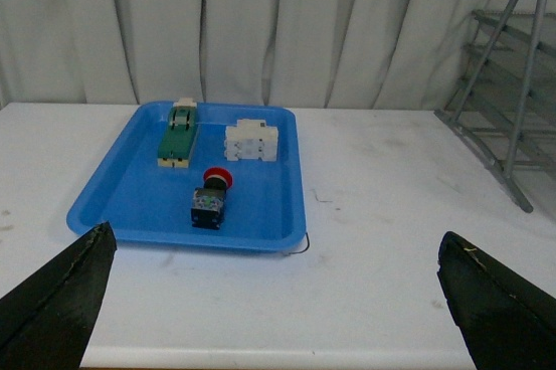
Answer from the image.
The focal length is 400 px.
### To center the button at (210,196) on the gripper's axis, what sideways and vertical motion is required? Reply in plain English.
Move the gripper 3.5 centimetres to the left and 21.6 centimetres down.

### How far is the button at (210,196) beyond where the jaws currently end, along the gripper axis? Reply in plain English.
Roughly 29.5 centimetres ahead of the tips.

